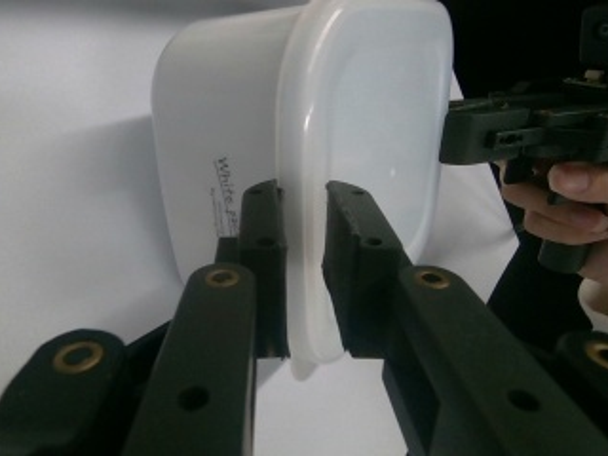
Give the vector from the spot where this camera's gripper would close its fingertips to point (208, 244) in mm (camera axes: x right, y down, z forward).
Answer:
(-33, 10, 42)

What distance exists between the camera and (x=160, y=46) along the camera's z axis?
0.18m

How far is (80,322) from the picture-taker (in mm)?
129

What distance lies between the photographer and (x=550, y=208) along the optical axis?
0.25 m

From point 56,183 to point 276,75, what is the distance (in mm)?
84

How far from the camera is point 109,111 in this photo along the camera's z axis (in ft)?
0.51

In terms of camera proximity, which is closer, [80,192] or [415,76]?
[80,192]

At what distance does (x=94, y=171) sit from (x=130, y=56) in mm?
57

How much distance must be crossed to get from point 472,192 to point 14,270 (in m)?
0.43

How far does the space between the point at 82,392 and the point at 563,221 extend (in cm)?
27.3

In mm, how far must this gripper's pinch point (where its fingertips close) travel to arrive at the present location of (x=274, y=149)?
18

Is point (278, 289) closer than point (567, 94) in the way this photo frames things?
Yes

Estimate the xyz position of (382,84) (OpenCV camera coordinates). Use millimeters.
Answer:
(28, -52, 150)

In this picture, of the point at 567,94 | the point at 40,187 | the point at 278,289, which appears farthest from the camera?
the point at 567,94

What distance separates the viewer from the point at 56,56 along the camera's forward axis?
0.468 feet

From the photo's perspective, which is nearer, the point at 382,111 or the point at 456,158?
the point at 382,111

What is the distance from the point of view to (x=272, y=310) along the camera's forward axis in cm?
8.4

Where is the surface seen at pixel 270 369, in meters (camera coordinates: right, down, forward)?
(-0.015, 0.064, 0.186)

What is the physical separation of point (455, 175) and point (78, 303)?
38.5 centimetres

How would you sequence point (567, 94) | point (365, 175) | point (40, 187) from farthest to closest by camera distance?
point (567, 94)
point (365, 175)
point (40, 187)

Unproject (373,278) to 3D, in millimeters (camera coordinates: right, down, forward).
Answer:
(14, 10, 83)

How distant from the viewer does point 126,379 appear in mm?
59

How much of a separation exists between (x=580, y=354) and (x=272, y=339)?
2.06 inches

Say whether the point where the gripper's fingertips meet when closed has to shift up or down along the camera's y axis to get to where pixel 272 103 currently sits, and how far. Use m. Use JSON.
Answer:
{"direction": "up", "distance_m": 0.029}

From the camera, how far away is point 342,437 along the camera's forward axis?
211mm

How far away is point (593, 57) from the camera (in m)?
0.24

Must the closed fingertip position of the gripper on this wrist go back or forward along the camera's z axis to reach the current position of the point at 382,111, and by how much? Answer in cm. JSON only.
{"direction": "forward", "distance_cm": 5.0}
